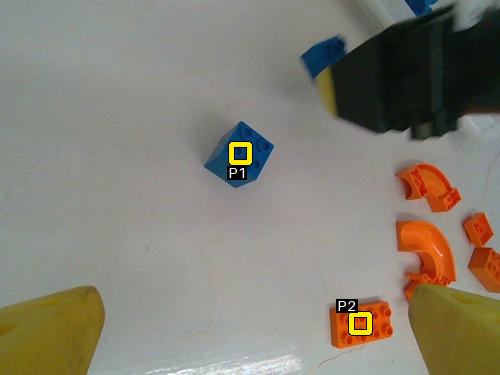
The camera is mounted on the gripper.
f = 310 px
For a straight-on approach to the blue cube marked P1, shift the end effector 0.010 m left and 0.000 m up.
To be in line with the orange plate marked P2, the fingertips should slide 0.095 m right.
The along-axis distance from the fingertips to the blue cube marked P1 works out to 0.133 m.
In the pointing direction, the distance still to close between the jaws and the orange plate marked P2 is 0.123 m.
